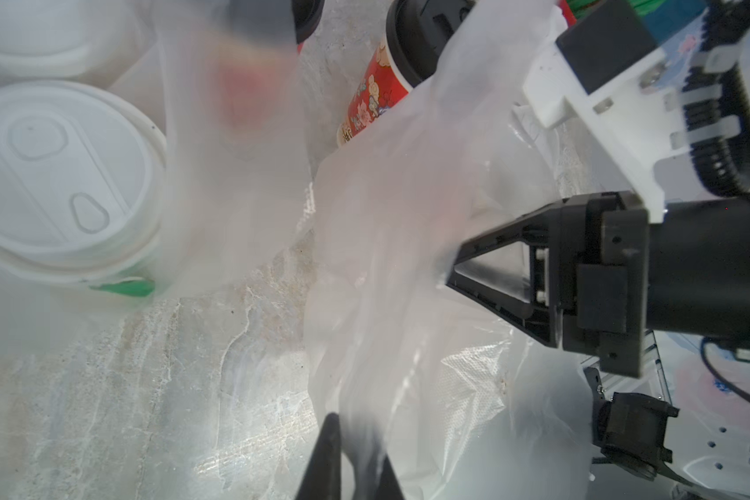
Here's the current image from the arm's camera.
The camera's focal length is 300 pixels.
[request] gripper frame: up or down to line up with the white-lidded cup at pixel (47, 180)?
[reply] Move up.
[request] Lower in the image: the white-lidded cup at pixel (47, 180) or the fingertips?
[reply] In the image, the fingertips appear lower than the white-lidded cup at pixel (47, 180).
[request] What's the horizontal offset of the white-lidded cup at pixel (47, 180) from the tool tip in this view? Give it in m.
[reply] That's 0.128 metres left.
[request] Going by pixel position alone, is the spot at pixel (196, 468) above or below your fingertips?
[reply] The spot at pixel (196, 468) appears below the fingertips in the picture.
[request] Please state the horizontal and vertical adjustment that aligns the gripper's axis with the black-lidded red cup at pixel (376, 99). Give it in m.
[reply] Adjust 0.021 metres right and 0.087 metres up.
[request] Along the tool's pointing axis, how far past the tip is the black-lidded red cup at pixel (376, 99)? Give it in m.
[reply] The black-lidded red cup at pixel (376, 99): 0.238 metres.
